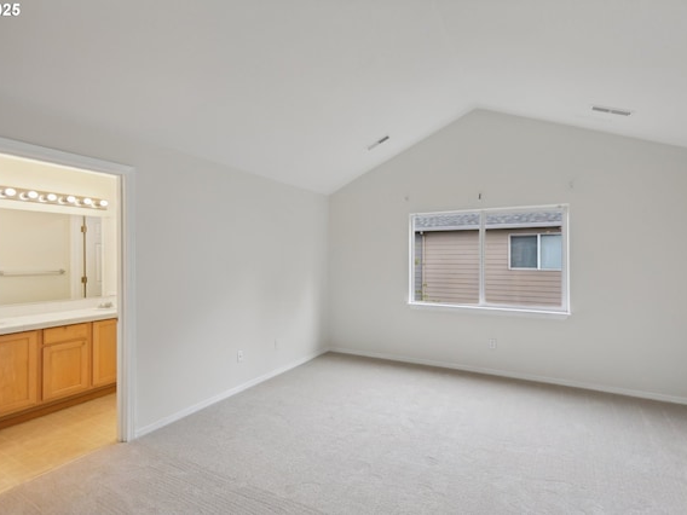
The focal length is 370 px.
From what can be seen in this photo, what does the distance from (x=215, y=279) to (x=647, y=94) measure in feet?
12.9

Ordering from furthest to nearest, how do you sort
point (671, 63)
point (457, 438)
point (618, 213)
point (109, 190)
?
point (109, 190), point (618, 213), point (457, 438), point (671, 63)

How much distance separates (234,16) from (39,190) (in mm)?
3093

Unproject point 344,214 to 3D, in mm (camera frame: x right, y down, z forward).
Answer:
(13, -633, 5400)

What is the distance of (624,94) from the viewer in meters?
2.79

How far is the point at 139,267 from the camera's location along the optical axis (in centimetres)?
294

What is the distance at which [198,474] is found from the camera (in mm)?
2426

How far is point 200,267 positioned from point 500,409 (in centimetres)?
311

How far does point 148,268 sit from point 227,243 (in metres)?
0.89

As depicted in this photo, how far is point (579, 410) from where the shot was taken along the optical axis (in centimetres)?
337

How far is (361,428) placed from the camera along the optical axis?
120 inches

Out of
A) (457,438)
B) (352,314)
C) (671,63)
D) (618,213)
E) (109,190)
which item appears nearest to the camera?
(671,63)

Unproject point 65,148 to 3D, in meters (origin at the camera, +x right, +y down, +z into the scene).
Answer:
(-1.86, -0.74, 2.51)

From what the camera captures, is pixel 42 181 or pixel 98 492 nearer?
pixel 98 492

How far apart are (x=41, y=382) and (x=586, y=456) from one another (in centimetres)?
451

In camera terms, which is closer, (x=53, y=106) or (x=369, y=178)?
(x=53, y=106)

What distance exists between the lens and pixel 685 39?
1930mm

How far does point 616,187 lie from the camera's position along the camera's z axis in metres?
3.74

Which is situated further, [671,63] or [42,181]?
[42,181]

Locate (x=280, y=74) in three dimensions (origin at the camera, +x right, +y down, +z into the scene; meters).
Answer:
(-0.47, -1.36, 2.73)

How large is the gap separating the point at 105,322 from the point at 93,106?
228 cm

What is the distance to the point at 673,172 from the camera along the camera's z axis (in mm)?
3514

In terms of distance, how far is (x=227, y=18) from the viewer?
2.15m
